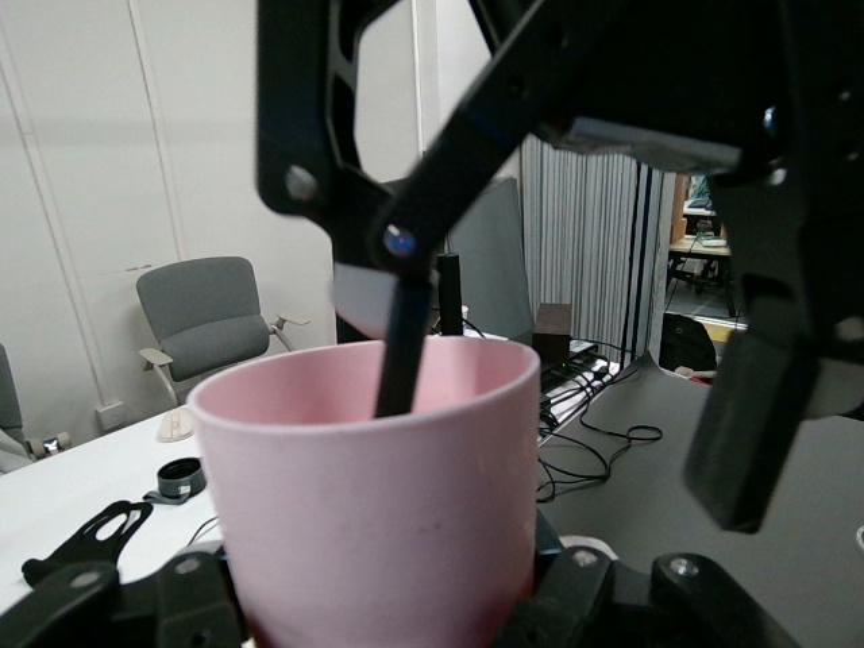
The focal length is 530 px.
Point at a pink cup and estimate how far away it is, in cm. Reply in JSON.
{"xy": [375, 532], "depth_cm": 8.4}
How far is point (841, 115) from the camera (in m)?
0.105
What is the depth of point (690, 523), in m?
0.729
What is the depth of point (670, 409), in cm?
103.4
